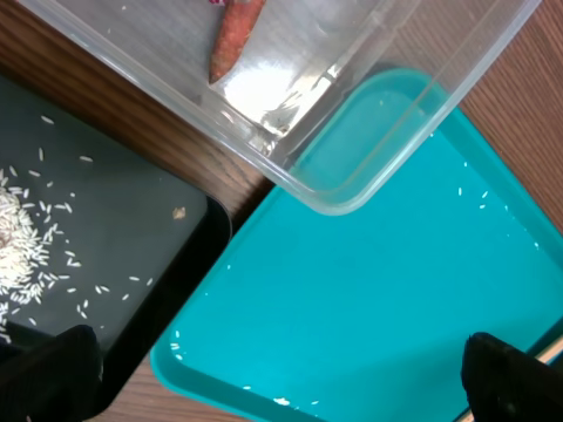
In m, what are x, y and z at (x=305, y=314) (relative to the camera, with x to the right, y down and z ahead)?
(0.020, 0.088, 0.324)

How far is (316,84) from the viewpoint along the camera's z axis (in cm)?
24.9

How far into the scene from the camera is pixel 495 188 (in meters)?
0.33

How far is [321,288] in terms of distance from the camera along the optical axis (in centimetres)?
31.8

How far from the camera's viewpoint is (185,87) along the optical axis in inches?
8.94

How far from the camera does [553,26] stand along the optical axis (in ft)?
0.94

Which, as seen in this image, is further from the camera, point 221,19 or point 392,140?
point 221,19

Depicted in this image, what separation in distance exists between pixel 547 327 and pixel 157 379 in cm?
42.4

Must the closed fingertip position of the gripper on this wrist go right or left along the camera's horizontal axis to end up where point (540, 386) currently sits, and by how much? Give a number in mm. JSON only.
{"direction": "right", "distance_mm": 48}

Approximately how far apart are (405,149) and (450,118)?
13.9 centimetres

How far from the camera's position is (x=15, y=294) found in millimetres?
247

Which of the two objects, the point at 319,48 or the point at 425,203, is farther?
the point at 425,203

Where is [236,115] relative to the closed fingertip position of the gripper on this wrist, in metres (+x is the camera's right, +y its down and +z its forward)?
(-0.028, -0.095, 0.147)

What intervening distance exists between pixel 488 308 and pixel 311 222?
234mm

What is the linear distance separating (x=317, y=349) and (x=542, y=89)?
29.0 cm

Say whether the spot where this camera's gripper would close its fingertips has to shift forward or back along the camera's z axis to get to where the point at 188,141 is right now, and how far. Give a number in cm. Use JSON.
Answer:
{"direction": "forward", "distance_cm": 14.9}

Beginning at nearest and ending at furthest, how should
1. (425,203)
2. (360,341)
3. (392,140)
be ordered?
1. (392,140)
2. (425,203)
3. (360,341)

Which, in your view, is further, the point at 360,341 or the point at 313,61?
the point at 360,341

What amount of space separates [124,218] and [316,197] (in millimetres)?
142

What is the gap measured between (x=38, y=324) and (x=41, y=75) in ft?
0.54

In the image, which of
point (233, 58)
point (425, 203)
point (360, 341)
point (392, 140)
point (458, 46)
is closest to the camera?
point (392, 140)

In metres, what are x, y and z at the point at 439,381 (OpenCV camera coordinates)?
(0.173, 0.187, 0.414)

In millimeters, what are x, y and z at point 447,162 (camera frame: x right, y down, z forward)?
(133, -39, 304)

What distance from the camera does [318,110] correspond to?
25.3 centimetres

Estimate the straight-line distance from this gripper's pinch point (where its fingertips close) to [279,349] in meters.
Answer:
0.25

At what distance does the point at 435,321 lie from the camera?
1.226ft

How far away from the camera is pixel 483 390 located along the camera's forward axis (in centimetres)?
8.6
